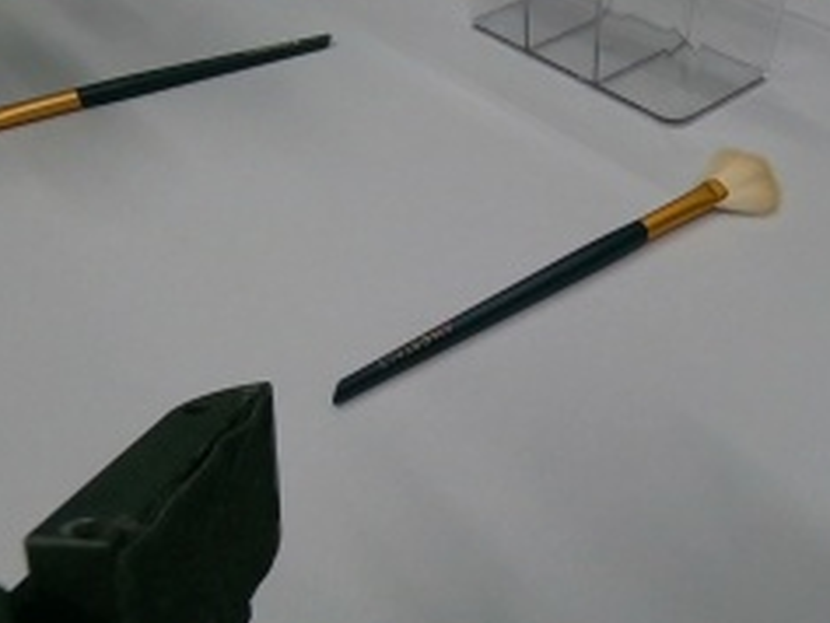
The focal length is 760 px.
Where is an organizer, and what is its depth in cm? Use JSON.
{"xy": [646, 19], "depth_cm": 26.7}
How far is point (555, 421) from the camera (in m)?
0.20
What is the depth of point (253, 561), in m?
0.09
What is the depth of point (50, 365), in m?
0.22
